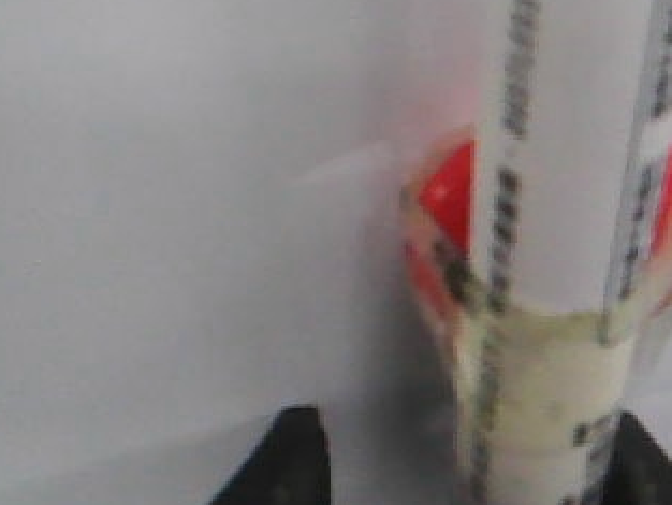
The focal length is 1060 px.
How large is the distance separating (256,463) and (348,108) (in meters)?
0.034

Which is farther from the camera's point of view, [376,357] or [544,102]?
[376,357]

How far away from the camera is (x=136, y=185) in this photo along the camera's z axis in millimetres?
105

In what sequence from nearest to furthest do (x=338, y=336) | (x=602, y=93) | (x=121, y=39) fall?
1. (x=602, y=93)
2. (x=121, y=39)
3. (x=338, y=336)

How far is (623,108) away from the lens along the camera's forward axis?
70mm

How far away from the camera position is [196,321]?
115 mm

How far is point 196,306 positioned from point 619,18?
61 millimetres

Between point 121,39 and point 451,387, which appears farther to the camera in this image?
point 451,387

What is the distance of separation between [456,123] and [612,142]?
0.033 meters

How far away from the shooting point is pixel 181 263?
111 mm

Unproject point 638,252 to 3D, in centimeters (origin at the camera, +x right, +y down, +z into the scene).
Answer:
(2.3, 0.0, 7.8)

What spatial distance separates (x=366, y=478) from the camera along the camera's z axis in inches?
5.19

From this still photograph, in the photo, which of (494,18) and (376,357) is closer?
(494,18)

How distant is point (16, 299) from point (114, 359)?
0.012 meters

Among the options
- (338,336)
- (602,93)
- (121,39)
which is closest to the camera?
(602,93)

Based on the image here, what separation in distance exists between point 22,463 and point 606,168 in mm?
82

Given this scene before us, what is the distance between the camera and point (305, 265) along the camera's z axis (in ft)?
0.367

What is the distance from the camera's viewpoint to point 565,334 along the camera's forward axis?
8.1 cm

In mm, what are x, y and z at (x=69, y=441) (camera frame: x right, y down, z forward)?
(-29, 21, 125)

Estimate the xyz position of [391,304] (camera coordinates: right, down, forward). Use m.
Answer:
(0.006, 0.006, 0.116)

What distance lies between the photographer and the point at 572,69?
0.069 metres

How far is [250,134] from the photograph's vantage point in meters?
0.102
